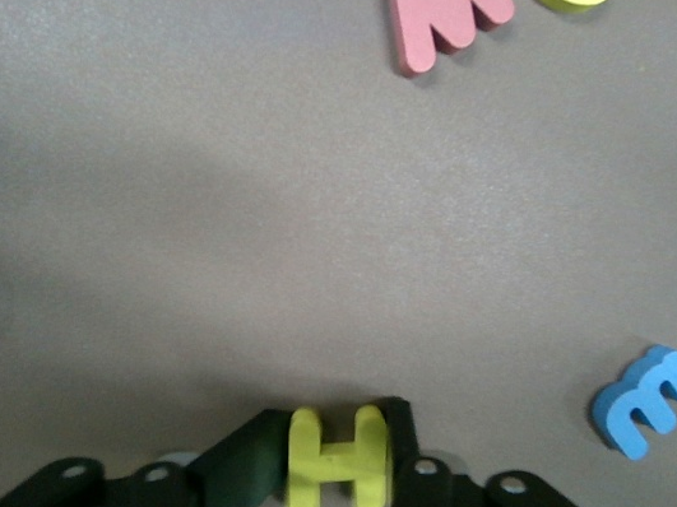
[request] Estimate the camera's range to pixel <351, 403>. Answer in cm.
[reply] Roughly 15.1 centimeters.
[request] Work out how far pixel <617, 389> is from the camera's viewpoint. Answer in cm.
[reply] The depth is 16.0 centimeters.
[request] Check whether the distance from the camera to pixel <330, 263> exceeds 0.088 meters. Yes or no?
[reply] yes
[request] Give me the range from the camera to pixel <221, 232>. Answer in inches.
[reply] Close to 5.5 inches.
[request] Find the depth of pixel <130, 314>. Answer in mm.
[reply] Roughly 139 millimeters.
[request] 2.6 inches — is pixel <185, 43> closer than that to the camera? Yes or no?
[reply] no
